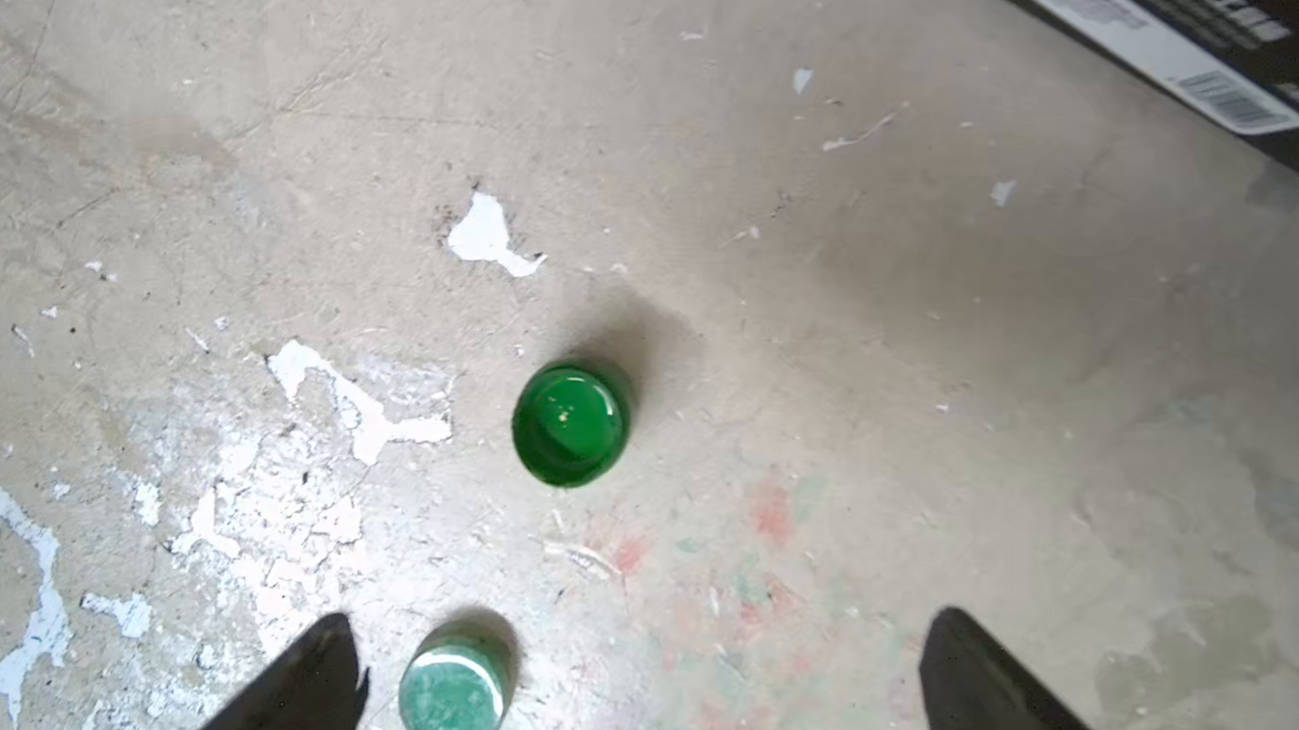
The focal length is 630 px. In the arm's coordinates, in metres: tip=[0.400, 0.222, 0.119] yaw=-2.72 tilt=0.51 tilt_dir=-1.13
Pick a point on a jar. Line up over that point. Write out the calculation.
Jar: pixel (574, 425)
Going straight down, the gripper lands at: (644, 475)
Offset right in the image: about -0.019 m
Offset up in the image: about 0.018 m
Image right, in the arm's axes = (cos(yaw), sin(yaw)) = (cos(-2.72), sin(-2.72)) = (-0.912, -0.409)
Image up, in the arm's axes = (-sin(yaw), cos(yaw)) = (0.409, -0.912)
Move = offset right * image right + offset up * image up = -0.019 * (-0.912, -0.409) + 0.018 * (0.409, -0.912) = (0.025, -0.009) m
New position = tip + move = (0.400, 0.222) + (0.025, -0.009) = (0.425, 0.213) m
Distance to move = sqrt(0.025^2 + (-0.009)^2) = 0.027 m
Lined up to begin with (within 0.02 m)? 0.027 >= 0.02, so no
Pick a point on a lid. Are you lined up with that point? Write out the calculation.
Lid: pixel (451, 702)
Going straight down, the gripper lands at: (644, 475)
Offset right in the image: about -0.058 m
Offset up in the image: about -0.063 m
Image right, in the arm's axes = (cos(yaw), sin(yaw)) = (cos(-2.72), sin(-2.72)) = (-0.912, -0.409)
Image up, in the arm's axes = (-sin(yaw), cos(yaw)) = (0.409, -0.912)
Move = offset right * image right + offset up * image up = -0.058 * (-0.912, -0.409) + (-0.063) * (0.409, -0.912) = (0.027, 0.081) m
New position = tip + move = (0.400, 0.222) + (0.027, 0.081) = (0.427, 0.303) m
Distance to move = sqrt(0.027^2 + 0.081^2) = 0.085 m
Lined up (within 0.02 m)? 0.085 >= 0.02, so no
